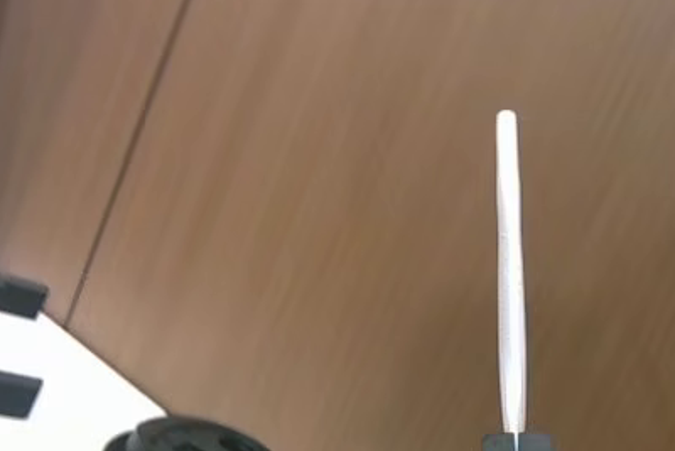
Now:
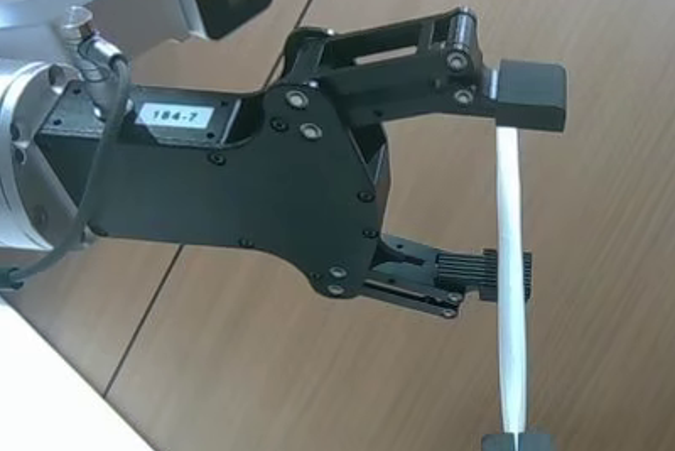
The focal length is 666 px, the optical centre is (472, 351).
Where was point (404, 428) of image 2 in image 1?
[379, 331]
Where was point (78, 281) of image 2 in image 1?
[20, 205]
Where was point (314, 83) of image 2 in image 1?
moved
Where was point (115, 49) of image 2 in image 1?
out of view
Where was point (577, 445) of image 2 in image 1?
[558, 334]
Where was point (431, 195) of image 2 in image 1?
[386, 80]
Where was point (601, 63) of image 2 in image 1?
out of view
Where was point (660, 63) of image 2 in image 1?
out of view
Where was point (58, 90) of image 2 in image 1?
out of view
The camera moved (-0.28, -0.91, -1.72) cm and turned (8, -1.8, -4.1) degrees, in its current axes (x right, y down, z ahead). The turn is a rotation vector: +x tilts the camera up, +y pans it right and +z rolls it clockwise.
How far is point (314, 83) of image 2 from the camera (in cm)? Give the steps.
Match in image 1: it moved, so can't triangulate
Estimated depth ≈ 17.1 cm
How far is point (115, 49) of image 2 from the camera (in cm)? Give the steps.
Match in image 1: out of view, so can't triangulate
Estimated depth ≈ 17.5 cm
